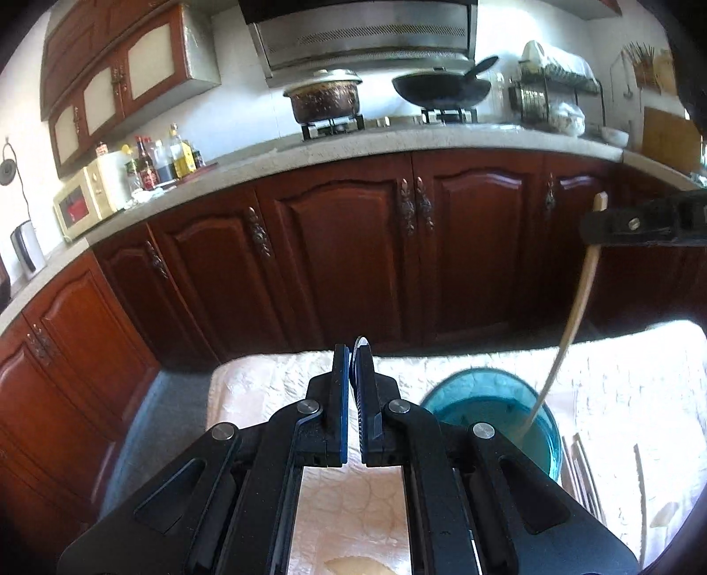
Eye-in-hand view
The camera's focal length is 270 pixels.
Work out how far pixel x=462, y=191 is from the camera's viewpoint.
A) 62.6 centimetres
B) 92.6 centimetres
A
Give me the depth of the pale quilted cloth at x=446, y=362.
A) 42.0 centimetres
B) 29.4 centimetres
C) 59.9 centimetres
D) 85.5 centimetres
B
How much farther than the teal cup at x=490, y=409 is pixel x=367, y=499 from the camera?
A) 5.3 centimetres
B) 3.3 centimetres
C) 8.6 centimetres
A
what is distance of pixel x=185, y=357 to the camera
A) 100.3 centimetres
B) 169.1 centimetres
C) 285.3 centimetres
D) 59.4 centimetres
A
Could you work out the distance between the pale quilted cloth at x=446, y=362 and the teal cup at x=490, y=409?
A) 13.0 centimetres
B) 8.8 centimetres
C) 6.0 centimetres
A
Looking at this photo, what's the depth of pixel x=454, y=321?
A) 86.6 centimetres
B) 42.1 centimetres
A
